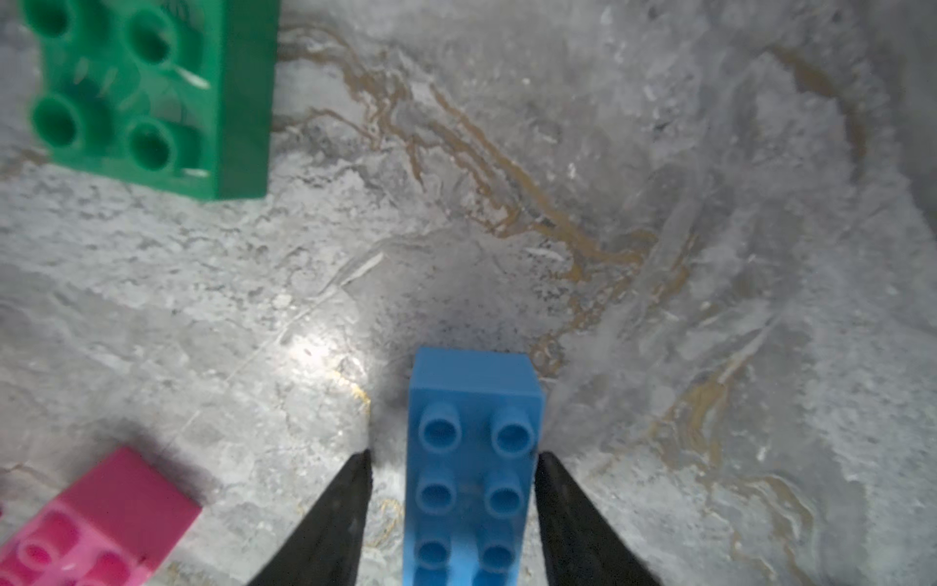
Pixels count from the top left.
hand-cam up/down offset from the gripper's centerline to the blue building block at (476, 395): up 34mm
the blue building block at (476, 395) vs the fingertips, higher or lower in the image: higher
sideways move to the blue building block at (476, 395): right 4mm
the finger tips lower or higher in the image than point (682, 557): higher
